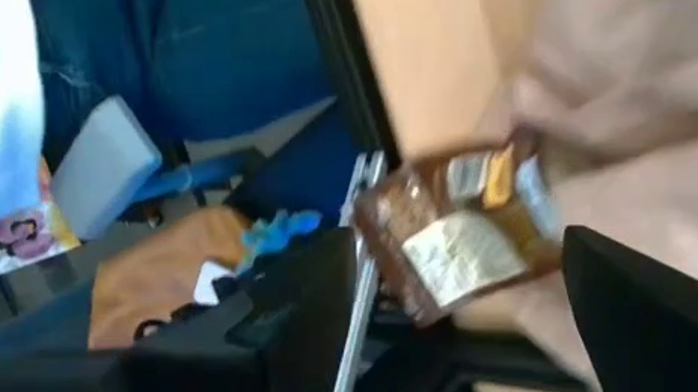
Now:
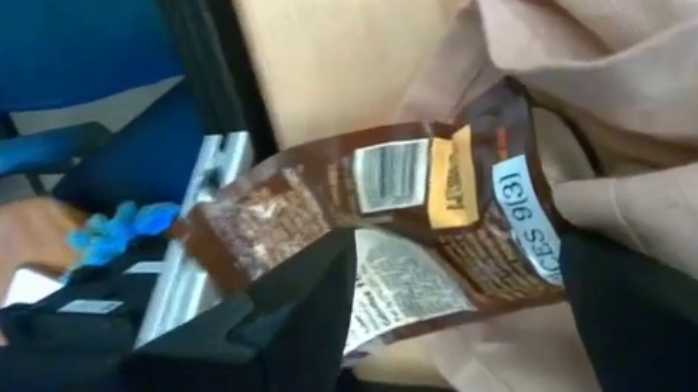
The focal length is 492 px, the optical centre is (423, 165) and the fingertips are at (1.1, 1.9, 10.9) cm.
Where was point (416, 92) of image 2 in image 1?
[484, 125]
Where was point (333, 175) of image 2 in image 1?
[437, 177]
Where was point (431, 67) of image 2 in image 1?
[495, 107]
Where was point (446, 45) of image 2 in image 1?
[503, 95]
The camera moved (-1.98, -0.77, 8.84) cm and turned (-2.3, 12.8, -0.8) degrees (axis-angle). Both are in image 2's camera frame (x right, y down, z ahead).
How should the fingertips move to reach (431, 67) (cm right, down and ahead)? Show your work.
In image 1: (495, 107)
Lens distortion: small
With the camera's turn undone = (495, 107) rotated by (2.3, -12.8, 0.8) degrees = (386, 88)
Disparity in x = 386 - 431 = -45 px
Pixels from centre = 386 - 423 = -37 px
Depth = (focal length * move right - pixels from centre * move ahead) / disparity = (492 * (-1.98) - (-37) * 8.84) / (-45) = (-974.16 - (-327.08)) / (-45) = -647.08 / (-45) = 14.4 cm
Right of the camera = (x - centre x) * depth / focal length = (431 - 423) * 14.4 / 492 = 0.2 cm
Down from the camera = (y - centre y) * depth / focal length = (67 - 165) * 14.4 / 492 = -2.9 cm
Offset = (right, down, depth) - fingertips = (0.2, -2.9, 14.4) - (1.1, 1.9, 10.9) = (-0.9, -4.8, 3.5) cm
Would closing now pinch that exact spot? no
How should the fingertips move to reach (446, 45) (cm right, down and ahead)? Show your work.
In image 1: (503, 95)
Lens distortion: small
With the camera's turn undone = (503, 95) rotated by (2.3, -12.8, 0.8) degrees = (394, 76)
Disparity in x = 394 - 446 = -52 px
Pixels from centre = 394 - 423 = -29 px
Depth = (focal length * move right - pixels from centre * move ahead) / disparity = (492 * (-1.98) - (-29) * 8.84) / (-52) = (-974.16 - (-256.36)) / (-52) = -717.8 / (-52) = 13.8 cm
Right of the camera = (x - centre x) * depth / focal length = (446 - 423) * 13.8 / 492 = 0.6 cm
Down from the camera = (y - centre y) * depth / focal length = (45 - 165) * 13.8 / 492 = -3.4 cm
Offset = (right, down, depth) - fingertips = (0.6, -3.4, 13.8) - (1.1, 1.9, 10.9) = (-0.5, -5.3, 2.9) cm
Would closing now pinch that exact spot? no
